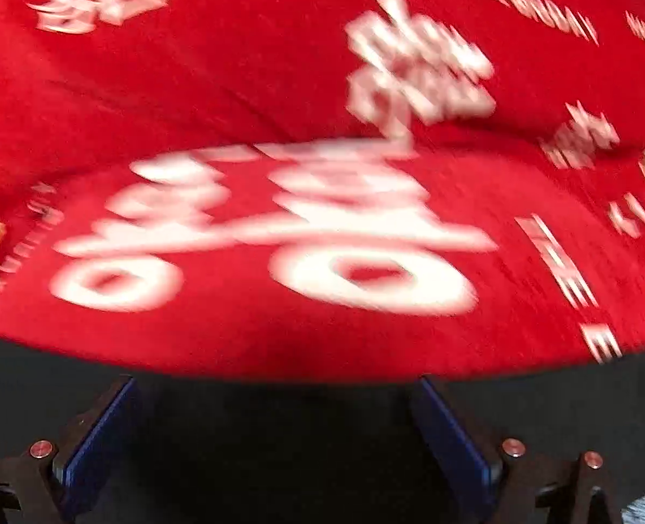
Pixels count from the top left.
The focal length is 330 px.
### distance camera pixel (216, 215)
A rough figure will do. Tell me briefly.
Pixel (216, 215) appears at a camera distance of 27 cm.

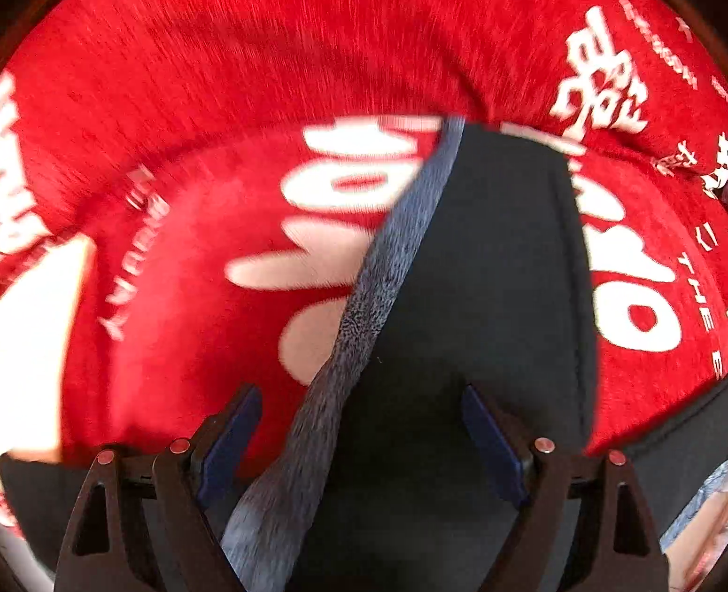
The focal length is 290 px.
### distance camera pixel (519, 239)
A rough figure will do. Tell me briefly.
Pixel (519, 239) appears at a camera distance of 17 cm.

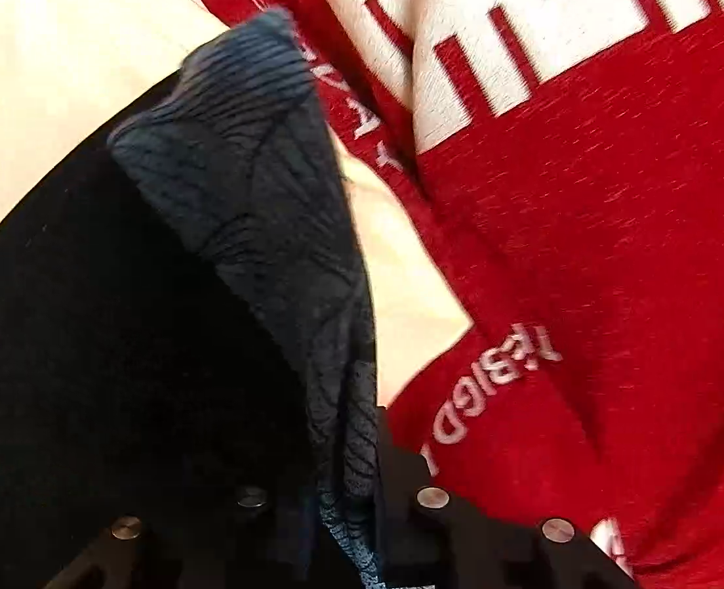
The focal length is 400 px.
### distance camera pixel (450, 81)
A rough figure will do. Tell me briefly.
Pixel (450, 81) appears at a camera distance of 21 cm.

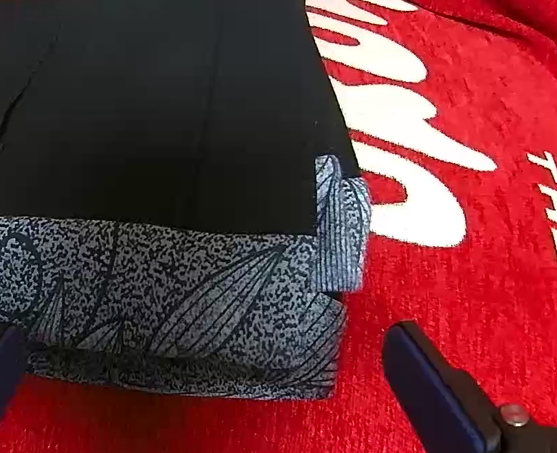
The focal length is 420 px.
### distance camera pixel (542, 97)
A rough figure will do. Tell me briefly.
Pixel (542, 97) appears at a camera distance of 34 cm.

